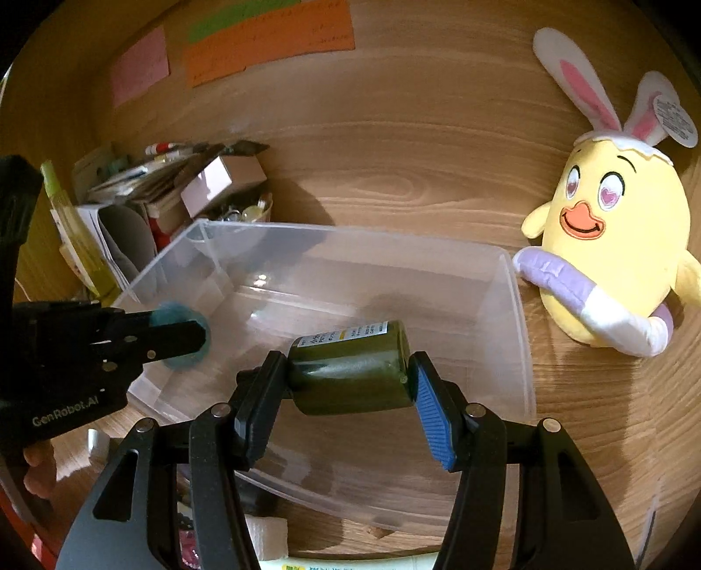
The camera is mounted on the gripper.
- In this picture, how far from the camera is the surface at <156, 275>?
- 17.9 centimetres
- In this picture, how far from the camera is the surface at <283, 265>?
- 22.3 centimetres
- In this picture, how far from the camera is the surface at <571, 371>?
- 15.7 centimetres
- In this picture, how far from the camera is the surface at <259, 136>?
- 26.2 centimetres
- In this picture, how far from the camera is the surface at <319, 66>?
- 19.6 centimetres
- In this picture, how far from the camera is the surface at <211, 165>?
- 22.5 centimetres
- In three-dimensional space, how far apart are the surface at <283, 265> and the surface at <531, 340>?
- 22.0 centimetres
- depth from camera for the surface at <531, 340>
- 18.6 centimetres
